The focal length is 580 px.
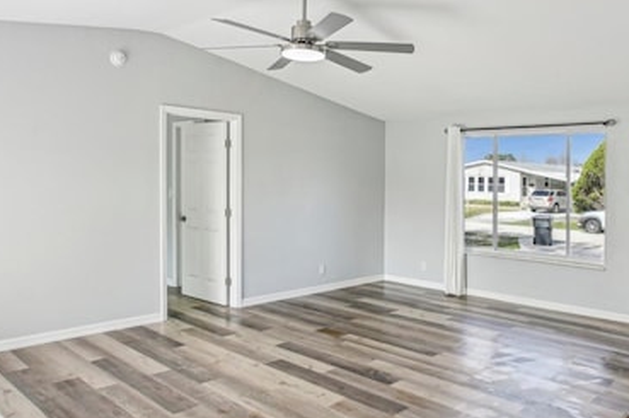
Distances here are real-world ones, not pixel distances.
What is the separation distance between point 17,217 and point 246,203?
91.3 inches

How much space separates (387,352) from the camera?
499 centimetres

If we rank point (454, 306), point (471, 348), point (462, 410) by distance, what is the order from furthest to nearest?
point (454, 306) → point (471, 348) → point (462, 410)

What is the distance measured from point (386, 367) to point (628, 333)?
2555mm

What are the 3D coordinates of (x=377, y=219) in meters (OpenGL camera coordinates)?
(0.90, -0.14, -8.11)

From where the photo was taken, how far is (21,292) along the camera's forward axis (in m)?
5.22

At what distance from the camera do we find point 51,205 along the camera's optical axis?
17.5 feet

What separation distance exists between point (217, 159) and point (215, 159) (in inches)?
1.4

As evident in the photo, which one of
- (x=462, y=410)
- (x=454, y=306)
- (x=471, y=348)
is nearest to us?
(x=462, y=410)

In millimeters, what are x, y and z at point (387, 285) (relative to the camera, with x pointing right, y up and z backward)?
(1000, -1030, -7811)

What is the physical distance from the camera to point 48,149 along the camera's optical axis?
527 cm

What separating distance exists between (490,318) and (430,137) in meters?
2.61

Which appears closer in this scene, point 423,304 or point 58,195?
point 58,195

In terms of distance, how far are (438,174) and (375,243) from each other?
4.46 feet

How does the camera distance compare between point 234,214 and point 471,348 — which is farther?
point 234,214

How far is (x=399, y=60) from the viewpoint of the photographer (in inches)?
222

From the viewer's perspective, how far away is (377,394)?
405 cm

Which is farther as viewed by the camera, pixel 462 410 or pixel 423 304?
pixel 423 304

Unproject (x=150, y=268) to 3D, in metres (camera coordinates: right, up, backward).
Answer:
(-1.63, -0.59, -5.97)

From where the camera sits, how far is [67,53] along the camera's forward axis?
209 inches

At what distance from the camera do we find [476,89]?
237 inches

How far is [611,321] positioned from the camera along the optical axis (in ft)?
19.1

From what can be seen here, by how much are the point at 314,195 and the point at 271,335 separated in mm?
2257
